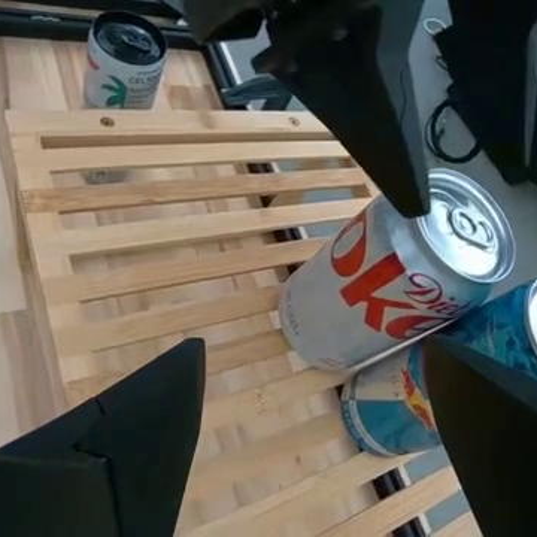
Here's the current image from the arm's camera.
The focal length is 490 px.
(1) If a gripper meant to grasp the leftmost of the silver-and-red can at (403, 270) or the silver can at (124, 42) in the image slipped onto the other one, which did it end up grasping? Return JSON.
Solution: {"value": "the silver-and-red can"}
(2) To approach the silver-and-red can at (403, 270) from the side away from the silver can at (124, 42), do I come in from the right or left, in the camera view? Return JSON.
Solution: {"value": "right"}
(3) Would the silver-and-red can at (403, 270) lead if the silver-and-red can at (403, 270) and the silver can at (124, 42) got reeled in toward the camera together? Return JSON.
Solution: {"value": "yes"}
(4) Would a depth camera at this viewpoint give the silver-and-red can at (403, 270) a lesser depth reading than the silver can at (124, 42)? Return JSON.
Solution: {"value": "yes"}
